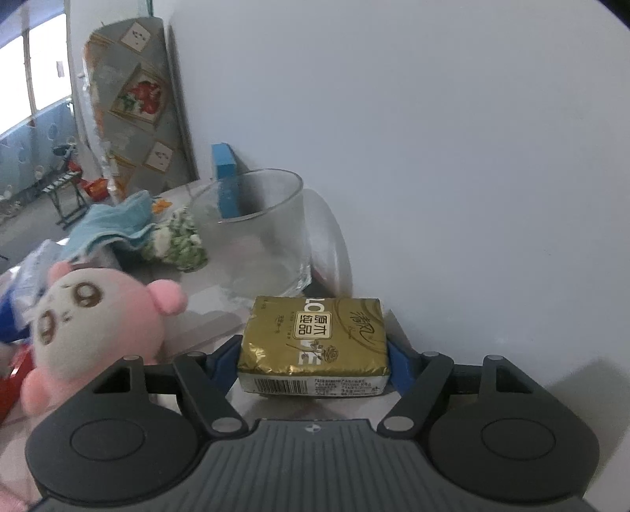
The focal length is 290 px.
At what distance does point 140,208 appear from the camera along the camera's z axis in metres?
0.31

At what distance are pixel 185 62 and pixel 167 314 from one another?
504 mm

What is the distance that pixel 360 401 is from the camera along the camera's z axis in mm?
129

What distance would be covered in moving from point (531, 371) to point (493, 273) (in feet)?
0.14

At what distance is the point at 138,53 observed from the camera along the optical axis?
391 mm

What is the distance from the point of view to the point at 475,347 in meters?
0.11

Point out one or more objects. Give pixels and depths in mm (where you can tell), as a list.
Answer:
- white wall (453,158): 93 mm
- gold tissue pack (315,343): 116 mm
- clear glass (260,240)

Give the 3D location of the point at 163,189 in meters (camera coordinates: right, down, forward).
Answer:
(-0.346, -0.183, 0.590)

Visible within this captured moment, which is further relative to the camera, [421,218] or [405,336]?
[405,336]

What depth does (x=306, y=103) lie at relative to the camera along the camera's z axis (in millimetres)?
159

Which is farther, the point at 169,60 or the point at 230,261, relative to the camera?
the point at 169,60

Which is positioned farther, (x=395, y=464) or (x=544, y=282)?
(x=544, y=282)

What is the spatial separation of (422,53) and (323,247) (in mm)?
146

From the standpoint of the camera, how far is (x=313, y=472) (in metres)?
0.04

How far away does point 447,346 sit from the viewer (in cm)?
13.1

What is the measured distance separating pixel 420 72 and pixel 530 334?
0.347 feet

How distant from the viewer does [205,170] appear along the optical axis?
1.734ft

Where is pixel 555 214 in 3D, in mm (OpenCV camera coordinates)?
(72, -17, 66)
